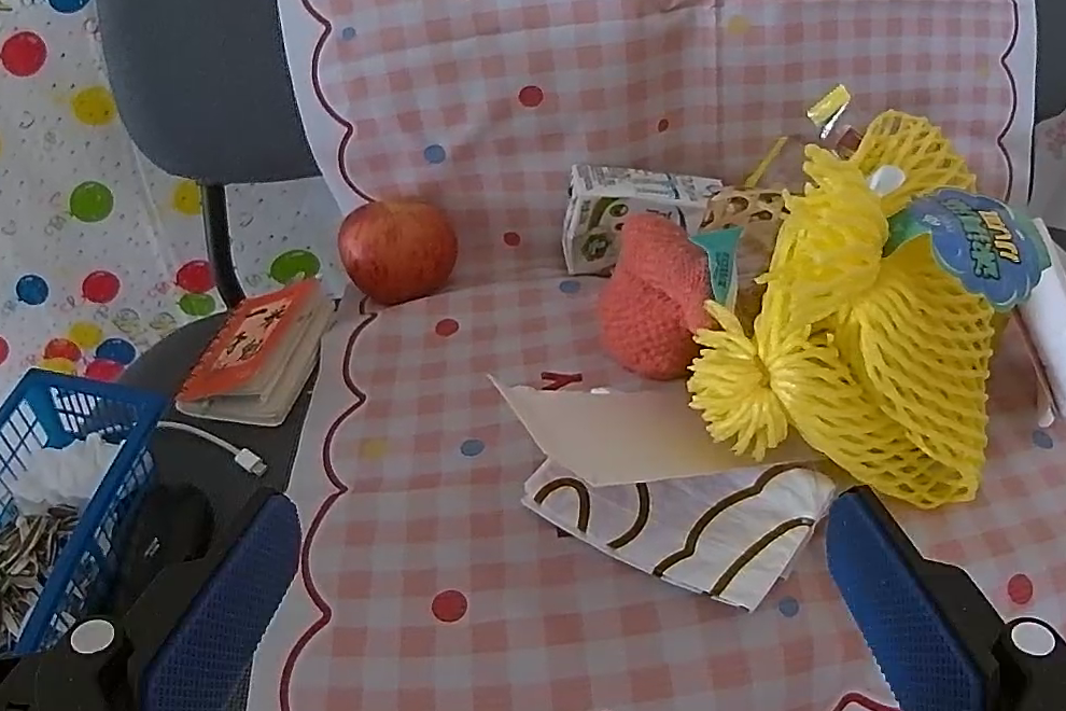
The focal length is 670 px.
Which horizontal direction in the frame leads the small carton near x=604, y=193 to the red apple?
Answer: left
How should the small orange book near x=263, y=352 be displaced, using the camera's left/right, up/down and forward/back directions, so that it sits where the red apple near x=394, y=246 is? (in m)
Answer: right by 0.067, up by 0.067, forward by 0.060
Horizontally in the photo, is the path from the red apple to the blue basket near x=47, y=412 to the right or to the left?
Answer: left
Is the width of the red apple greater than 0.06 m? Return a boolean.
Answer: true
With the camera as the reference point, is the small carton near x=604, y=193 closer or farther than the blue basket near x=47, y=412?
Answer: farther
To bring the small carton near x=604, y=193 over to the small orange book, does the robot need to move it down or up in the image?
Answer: down
